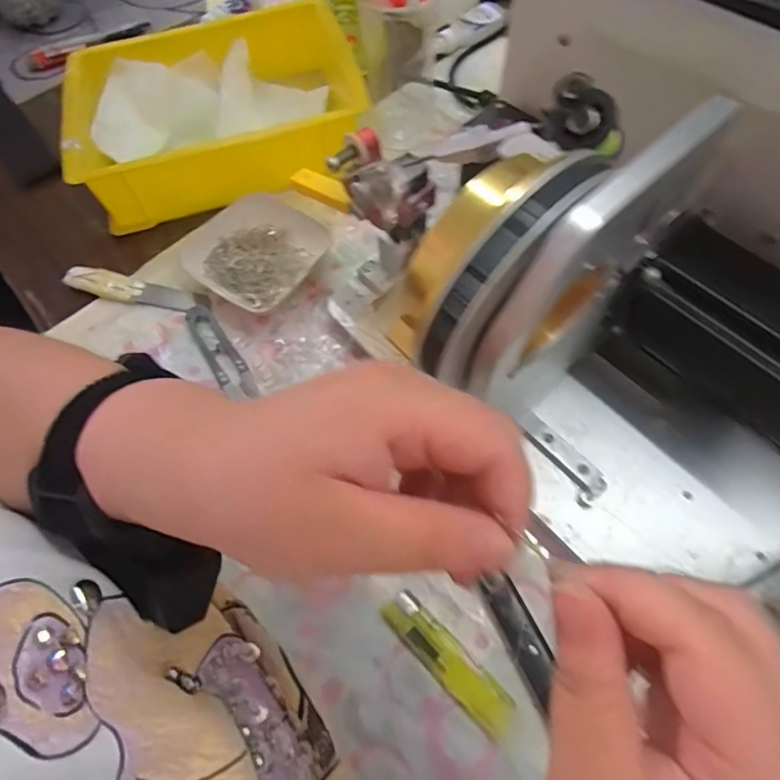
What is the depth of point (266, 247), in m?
0.44
